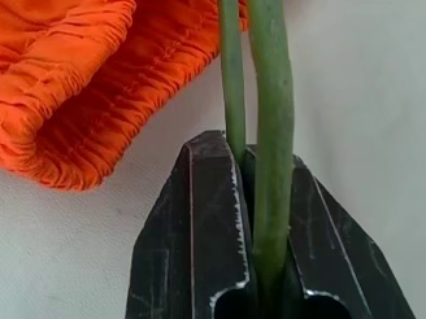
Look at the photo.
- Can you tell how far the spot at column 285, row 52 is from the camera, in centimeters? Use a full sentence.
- The spot at column 285, row 52 has a depth from the camera of 6.6 cm.
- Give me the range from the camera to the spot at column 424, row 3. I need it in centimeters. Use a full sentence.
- The distance between the lens and the spot at column 424, row 3 is 12.0 cm.
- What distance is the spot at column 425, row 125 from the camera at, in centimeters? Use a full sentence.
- In this image, the depth of the spot at column 425, row 125 is roughly 11.7 cm.
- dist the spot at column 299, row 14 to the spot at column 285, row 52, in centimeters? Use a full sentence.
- As the crow flies, the spot at column 299, row 14 to the spot at column 285, row 52 is 5.6 cm.
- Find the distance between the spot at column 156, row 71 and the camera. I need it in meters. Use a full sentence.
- The spot at column 156, row 71 has a depth from the camera of 0.102 m.
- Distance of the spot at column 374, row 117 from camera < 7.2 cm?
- No.
